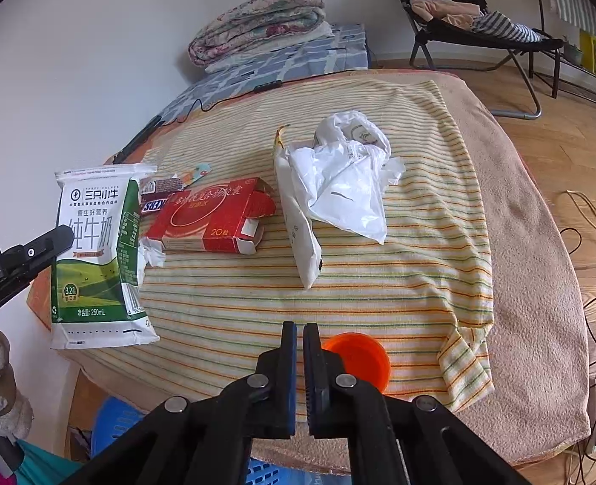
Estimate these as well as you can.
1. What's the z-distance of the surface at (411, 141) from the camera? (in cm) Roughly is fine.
around 26 cm
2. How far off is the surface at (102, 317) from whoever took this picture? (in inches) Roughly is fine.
around 6 in
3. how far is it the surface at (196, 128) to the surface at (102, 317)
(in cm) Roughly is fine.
around 43 cm
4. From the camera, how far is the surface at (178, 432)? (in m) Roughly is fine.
around 0.05 m
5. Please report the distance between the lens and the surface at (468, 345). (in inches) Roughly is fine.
around 5 in
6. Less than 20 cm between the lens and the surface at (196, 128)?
no
